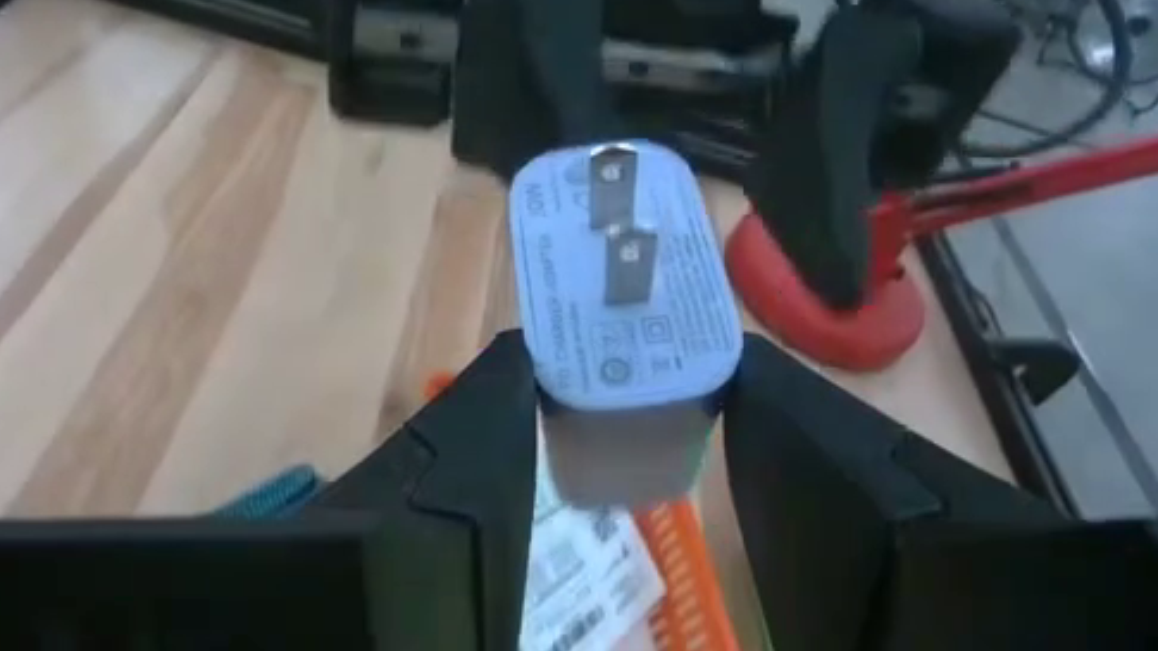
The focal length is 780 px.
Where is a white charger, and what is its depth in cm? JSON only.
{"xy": [630, 315], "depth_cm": 10.2}
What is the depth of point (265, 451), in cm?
35.9
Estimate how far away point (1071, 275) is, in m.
2.48
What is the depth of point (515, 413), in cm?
7.9
